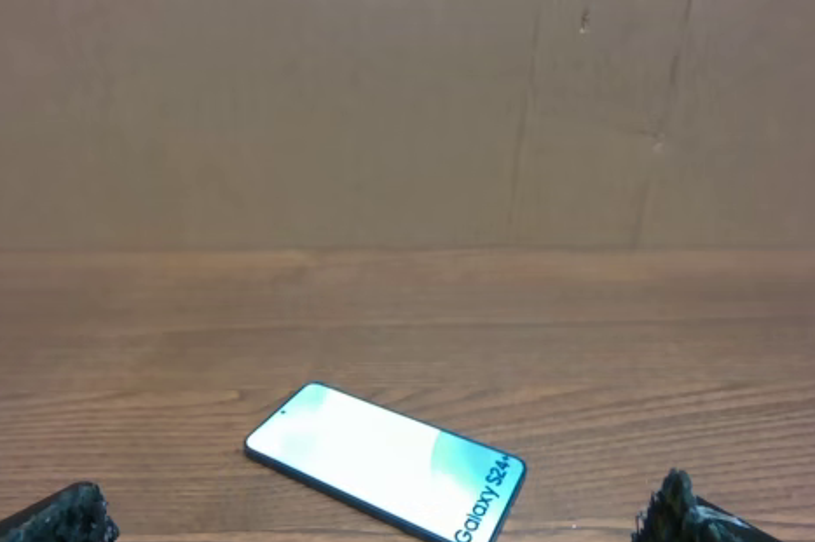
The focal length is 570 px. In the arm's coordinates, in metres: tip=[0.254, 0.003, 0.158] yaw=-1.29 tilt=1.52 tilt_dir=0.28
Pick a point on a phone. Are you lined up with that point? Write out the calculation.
Phone: at (417, 476)
Where the gripper would land if lowered straight down: below the picture
Offset right in the picture ≈ 0.022 m
Offset up in the picture ≈ 0.169 m
Picture right, in the arm's axes = (cos(yaw), sin(yaw)) = (cos(-1.29), sin(-1.29)) = (0.277, -0.961)
Picture up, in the arm's axes = (-sin(yaw), cos(yaw)) = (0.961, 0.277)
Move = offset right * picture right + offset up * picture up = 0.022 * (0.277, -0.961) + 0.169 * (0.961, 0.277) = (0.169, 0.026) m
Goal = tip + move = (0.254, 0.003) + (0.169, 0.026) = (0.423, 0.029) m
Distance to move = sqrt(0.169^2 + 0.026^2) = 0.171 m
Lined up (within 0.02 m)? 0.171 >= 0.02, so no
